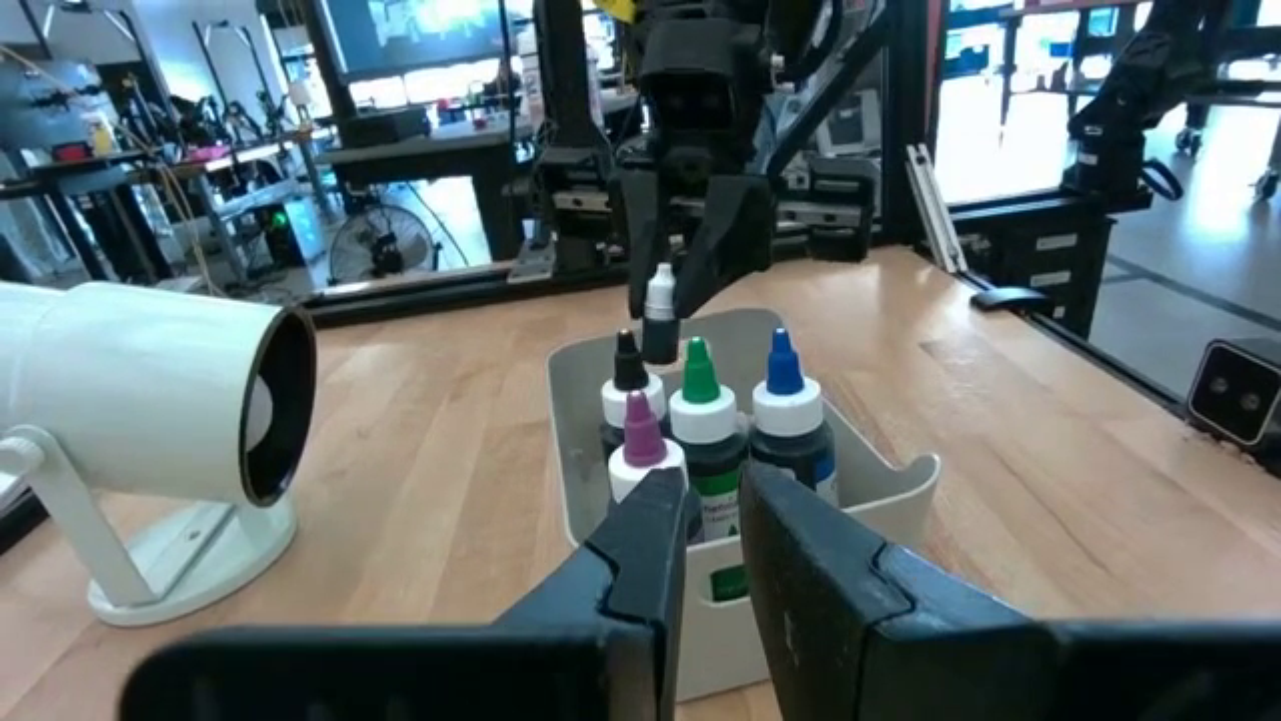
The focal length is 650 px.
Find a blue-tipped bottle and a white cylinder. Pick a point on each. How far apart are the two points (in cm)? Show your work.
Blue-tipped bottle: pixel (789, 439), depth ≈ 25.9 cm
White cylinder: pixel (135, 363), depth ≈ 29.1 cm
Gap across the image ≈ 29.0 cm
Depth gap = 29.1 - 25.9 = 3.2 cm
Straight-line distance = √(gap across the image² + depth gap²) = √(29.0² + 3.2²) = 29.2 cm
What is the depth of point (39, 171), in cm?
337.1
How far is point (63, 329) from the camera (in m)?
0.291
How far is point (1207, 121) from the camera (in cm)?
378.6
